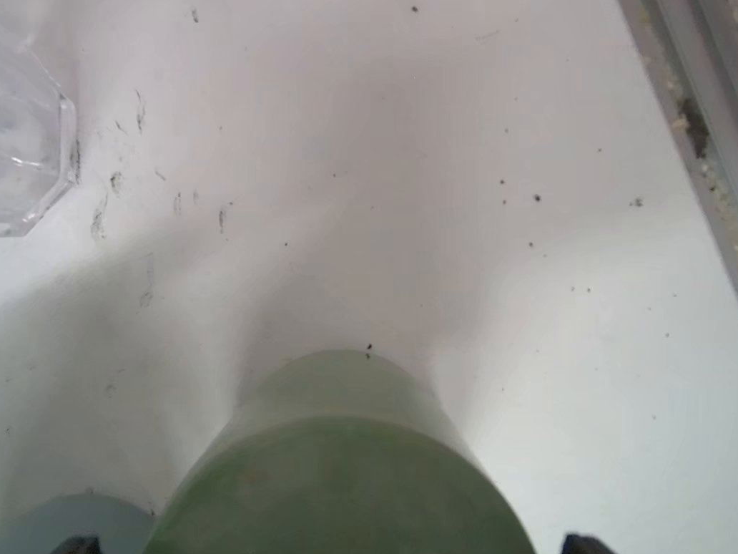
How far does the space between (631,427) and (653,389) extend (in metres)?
0.01

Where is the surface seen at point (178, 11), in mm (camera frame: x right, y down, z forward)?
(-67, -87, 165)

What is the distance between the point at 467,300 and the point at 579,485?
0.237 ft

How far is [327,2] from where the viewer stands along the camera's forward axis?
16.8cm

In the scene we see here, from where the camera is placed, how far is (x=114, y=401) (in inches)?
6.46

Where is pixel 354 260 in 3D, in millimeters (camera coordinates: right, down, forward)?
(-6, -5, 169)

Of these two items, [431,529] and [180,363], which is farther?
[180,363]

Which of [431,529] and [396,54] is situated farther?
[396,54]

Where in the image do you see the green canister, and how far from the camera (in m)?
[352,449], 0.084 m

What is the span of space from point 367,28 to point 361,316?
9.3 cm

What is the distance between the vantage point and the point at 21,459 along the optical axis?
0.532ft

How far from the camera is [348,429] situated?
85mm

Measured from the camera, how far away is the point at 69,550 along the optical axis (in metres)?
0.08

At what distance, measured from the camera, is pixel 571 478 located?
0.17 meters

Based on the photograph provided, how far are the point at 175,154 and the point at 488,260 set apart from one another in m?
0.12

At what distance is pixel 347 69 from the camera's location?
0.555 ft

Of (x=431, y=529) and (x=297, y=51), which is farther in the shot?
(x=297, y=51)

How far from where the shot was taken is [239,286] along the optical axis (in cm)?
16.7
